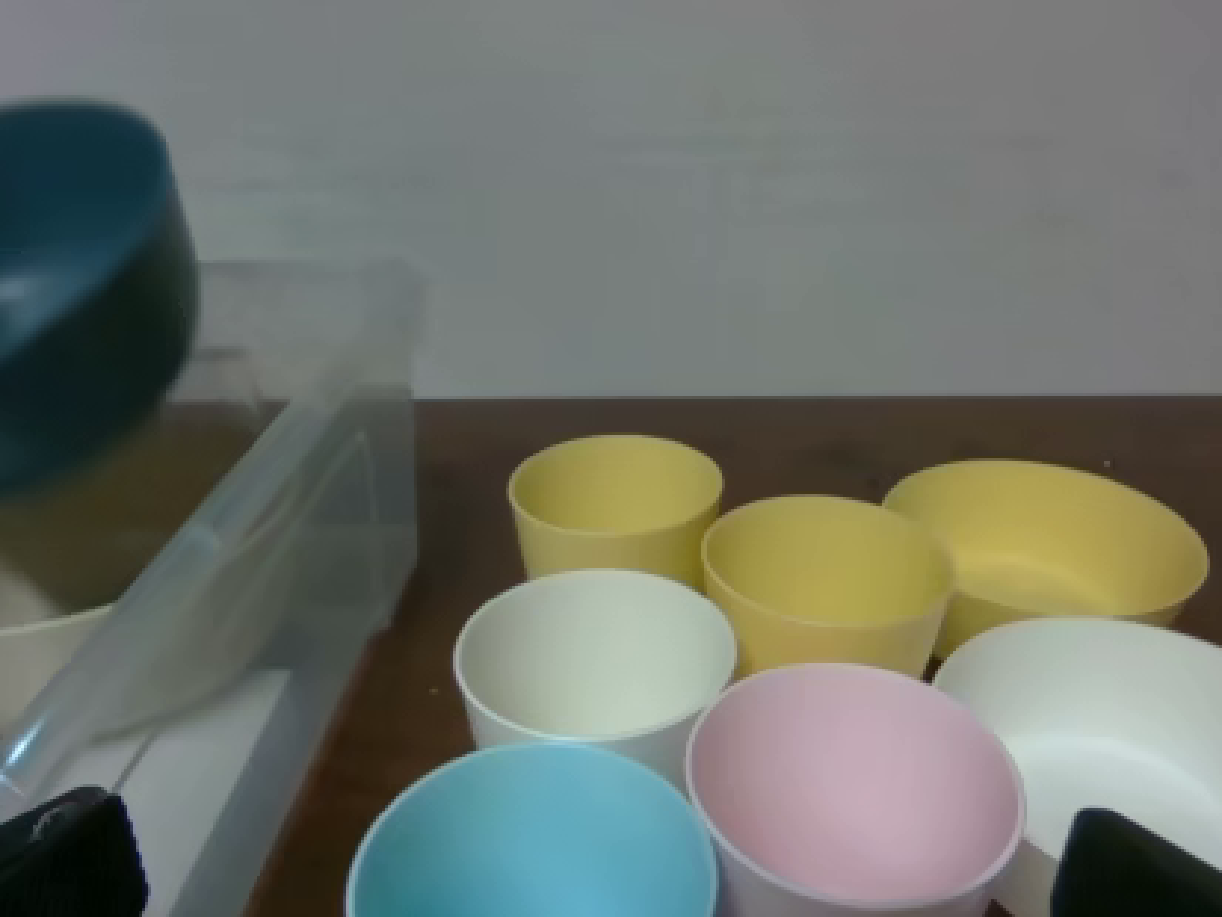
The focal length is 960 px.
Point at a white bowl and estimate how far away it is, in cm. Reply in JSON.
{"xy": [1155, 729], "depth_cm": 32.2}
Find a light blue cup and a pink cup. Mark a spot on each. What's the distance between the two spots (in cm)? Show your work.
Light blue cup: at (537, 862), depth ≈ 24.4 cm
Pink cup: at (859, 800), depth ≈ 26.1 cm
Gap across the image ≈ 8.8 cm
Depth gap = 26.1 − 24.4 = 1.7 cm
Straight-line distance = √(gap across the image² + depth gap²) = √(8.8² + 1.7²) = 9.0 cm
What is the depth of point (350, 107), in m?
0.541
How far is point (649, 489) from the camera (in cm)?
37.3
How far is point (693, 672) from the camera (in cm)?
28.6
